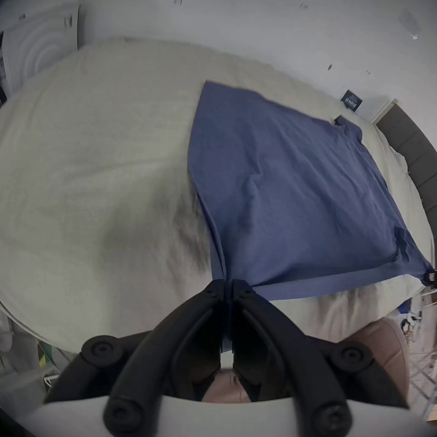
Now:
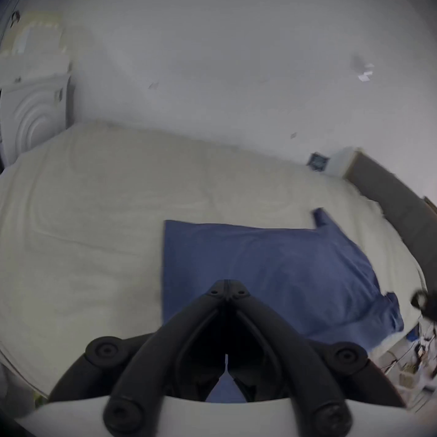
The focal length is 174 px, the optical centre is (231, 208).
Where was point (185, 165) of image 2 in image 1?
[212, 68]
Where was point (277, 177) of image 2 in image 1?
[310, 99]
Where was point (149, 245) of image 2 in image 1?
[169, 128]
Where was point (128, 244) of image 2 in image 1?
[143, 126]
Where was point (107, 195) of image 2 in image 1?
[123, 87]
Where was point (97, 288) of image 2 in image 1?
[99, 172]
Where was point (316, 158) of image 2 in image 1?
[350, 96]
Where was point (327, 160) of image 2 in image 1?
[360, 102]
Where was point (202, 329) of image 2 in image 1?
on the gripper
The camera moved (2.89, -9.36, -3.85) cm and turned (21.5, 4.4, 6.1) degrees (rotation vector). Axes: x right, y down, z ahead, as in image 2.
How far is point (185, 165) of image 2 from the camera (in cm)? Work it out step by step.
In image 1: (212, 68)
Lens distortion: too large to triangulate
Estimated depth ≈ 61.5 cm
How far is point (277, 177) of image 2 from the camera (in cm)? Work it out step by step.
In image 1: (310, 99)
Lens distortion: too large to triangulate
Estimated depth ≈ 79.1 cm
